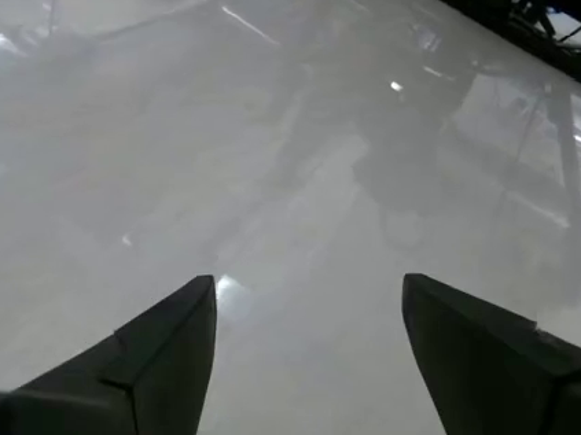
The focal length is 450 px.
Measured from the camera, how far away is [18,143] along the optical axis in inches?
7.34

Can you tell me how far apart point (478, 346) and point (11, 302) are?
0.142 metres

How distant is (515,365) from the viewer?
0.066 metres

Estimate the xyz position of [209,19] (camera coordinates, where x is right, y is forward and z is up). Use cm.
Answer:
(-6.1, 32.8, 14.7)

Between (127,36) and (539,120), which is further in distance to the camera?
(539,120)

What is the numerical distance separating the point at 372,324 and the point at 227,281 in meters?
0.067

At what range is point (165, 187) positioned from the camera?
0.203 m

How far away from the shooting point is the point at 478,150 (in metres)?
0.352

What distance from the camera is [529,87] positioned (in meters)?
0.506

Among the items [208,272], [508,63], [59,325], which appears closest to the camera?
[59,325]

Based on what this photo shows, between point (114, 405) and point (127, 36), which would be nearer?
point (114, 405)

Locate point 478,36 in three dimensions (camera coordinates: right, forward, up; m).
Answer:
(0.234, 0.568, 0.227)

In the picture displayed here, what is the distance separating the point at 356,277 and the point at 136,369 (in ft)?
0.529

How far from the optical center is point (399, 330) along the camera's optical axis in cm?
20.2

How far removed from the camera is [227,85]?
27.8cm

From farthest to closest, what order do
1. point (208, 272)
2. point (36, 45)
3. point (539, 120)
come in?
point (539, 120) > point (36, 45) > point (208, 272)

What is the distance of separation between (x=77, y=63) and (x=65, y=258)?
13.0 centimetres

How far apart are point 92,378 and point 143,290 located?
11.1 centimetres

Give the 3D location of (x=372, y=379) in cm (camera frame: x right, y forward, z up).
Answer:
(3.3, 17.9, -6.5)

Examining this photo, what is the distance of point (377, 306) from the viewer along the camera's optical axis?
0.674 ft

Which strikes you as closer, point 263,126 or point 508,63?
point 263,126

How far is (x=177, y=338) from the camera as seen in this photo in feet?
0.242

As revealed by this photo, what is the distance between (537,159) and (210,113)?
0.929 ft
